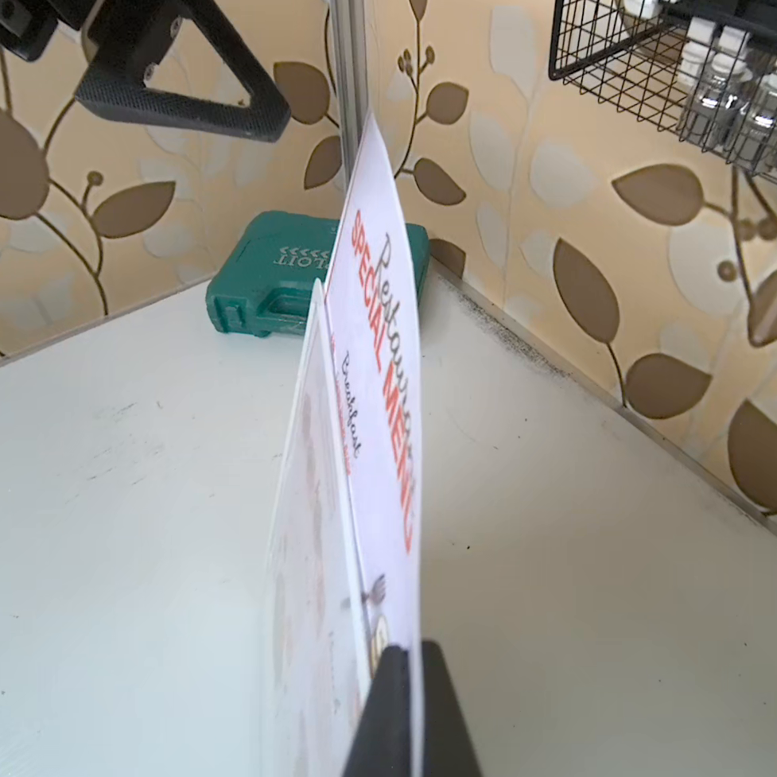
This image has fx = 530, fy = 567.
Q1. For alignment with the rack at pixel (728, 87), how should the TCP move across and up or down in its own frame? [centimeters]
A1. right by 13.9 centimeters / up by 8.7 centimeters

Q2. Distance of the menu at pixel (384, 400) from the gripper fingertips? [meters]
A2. about 0.049 meters

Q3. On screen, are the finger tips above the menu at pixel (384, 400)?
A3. no

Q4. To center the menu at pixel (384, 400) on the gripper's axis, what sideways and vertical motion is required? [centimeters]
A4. left by 0.5 centimeters / up by 3.1 centimeters

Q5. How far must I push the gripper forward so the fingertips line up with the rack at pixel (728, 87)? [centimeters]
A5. about 20.0 centimeters

